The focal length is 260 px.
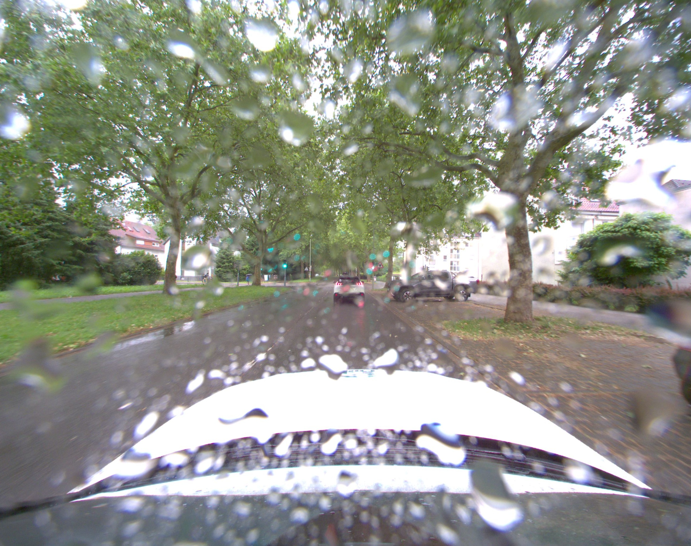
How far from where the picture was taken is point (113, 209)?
16737 millimetres

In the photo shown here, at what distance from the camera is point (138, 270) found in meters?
28.1

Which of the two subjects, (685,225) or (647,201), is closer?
(685,225)

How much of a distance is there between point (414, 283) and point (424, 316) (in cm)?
538

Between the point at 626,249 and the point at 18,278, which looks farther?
the point at 18,278

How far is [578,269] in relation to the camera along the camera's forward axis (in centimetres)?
1643

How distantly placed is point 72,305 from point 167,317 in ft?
16.1

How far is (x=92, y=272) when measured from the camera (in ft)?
78.5

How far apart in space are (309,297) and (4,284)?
21997 mm

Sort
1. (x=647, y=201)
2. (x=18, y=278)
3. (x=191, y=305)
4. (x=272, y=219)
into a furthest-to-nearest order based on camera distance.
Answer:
(x=272, y=219), (x=18, y=278), (x=647, y=201), (x=191, y=305)

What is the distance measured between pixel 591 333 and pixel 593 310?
579 centimetres

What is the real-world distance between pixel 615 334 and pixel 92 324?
13075 mm

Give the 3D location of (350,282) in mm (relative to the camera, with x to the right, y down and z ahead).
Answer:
(29, 621, 14001)

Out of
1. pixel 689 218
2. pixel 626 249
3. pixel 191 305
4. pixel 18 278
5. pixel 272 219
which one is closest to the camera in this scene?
pixel 191 305

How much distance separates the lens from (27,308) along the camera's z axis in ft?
28.6

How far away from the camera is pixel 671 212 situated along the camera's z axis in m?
14.4

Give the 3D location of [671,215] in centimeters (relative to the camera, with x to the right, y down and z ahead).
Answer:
(1782, -309, 1433)

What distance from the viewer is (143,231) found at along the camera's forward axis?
61472 mm

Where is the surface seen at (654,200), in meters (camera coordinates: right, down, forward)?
(17.80, -4.09, 15.12)

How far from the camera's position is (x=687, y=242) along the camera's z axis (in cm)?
1127

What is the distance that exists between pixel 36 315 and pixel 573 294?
2088cm

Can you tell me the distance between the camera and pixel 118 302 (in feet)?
36.7

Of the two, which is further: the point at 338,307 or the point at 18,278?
the point at 18,278
